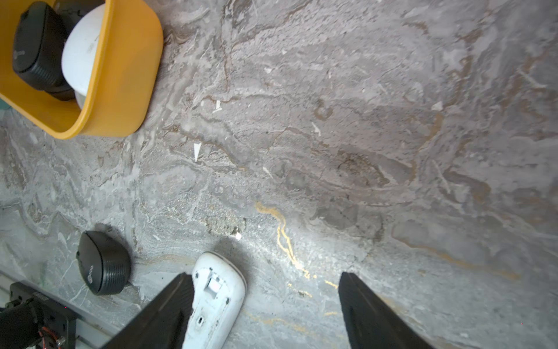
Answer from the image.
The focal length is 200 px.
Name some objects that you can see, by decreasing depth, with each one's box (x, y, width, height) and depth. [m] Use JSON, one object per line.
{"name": "yellow plastic container", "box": [0, 0, 163, 139], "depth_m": 0.188}
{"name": "white plastic object", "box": [62, 4, 43, 92], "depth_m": 0.181}
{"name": "white plastic object", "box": [182, 252, 65, 97], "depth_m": 0.169}

